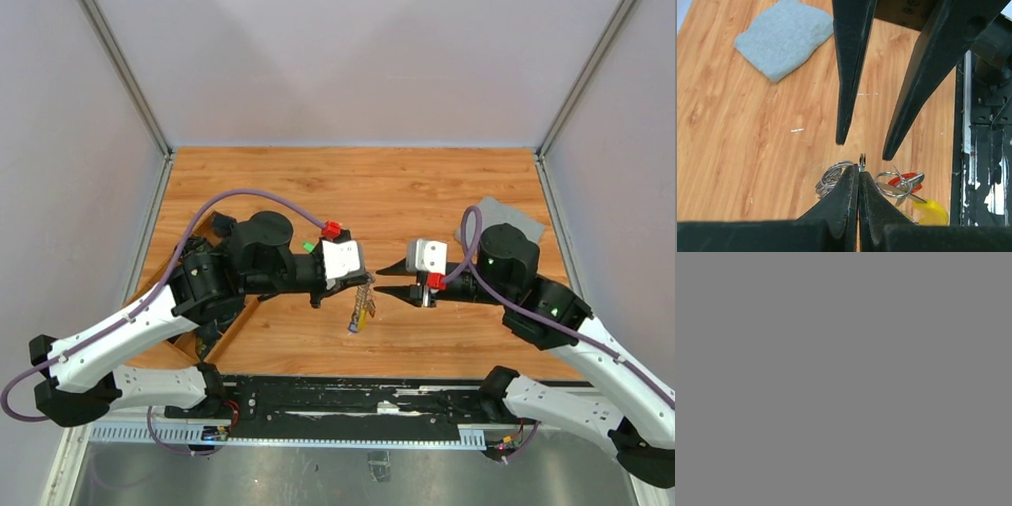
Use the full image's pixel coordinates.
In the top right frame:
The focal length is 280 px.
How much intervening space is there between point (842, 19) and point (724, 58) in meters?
0.653

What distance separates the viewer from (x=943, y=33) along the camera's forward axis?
109 millimetres

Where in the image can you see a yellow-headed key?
[934,211]

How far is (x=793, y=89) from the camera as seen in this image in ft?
1.977

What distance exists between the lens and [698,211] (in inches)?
21.35

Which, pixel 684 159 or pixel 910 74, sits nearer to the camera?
pixel 910 74

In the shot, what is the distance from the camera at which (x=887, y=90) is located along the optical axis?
546 millimetres

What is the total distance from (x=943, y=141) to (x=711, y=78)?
53.8 centimetres

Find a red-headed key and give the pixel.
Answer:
(895, 180)

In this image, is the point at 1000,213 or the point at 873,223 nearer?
the point at 873,223

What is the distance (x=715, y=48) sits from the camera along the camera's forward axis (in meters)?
0.712

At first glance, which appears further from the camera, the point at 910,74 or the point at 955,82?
the point at 955,82

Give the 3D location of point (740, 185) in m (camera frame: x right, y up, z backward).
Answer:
(-0.198, -0.113, -0.543)

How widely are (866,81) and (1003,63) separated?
0.251 meters

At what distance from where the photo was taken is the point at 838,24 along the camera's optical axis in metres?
0.115

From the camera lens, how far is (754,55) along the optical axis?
64.5 cm

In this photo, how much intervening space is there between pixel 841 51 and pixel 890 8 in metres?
0.053

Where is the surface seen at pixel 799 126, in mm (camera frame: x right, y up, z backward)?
(-89, -1, -563)

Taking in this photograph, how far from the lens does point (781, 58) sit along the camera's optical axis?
2.016 feet
